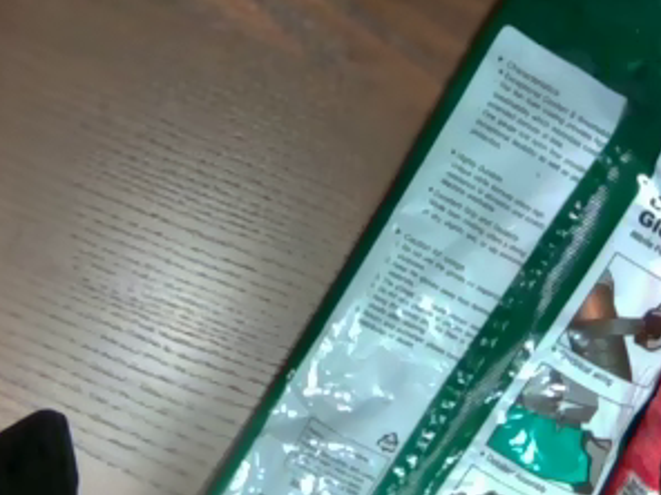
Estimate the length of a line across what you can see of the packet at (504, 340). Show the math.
True size ≈ 11.9 cm
Edges: (357, 244), (626, 420)
Size in the image = √((626 - 357)² + (420 - 244)²) = 321 px
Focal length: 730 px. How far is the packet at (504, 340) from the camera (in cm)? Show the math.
Distance from the camera = focal length × true size / size in the image = 730 × 11.9 / 321 = 27.1 cm
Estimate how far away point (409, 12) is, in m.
0.250
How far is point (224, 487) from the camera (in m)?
0.277
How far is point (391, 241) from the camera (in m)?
0.257
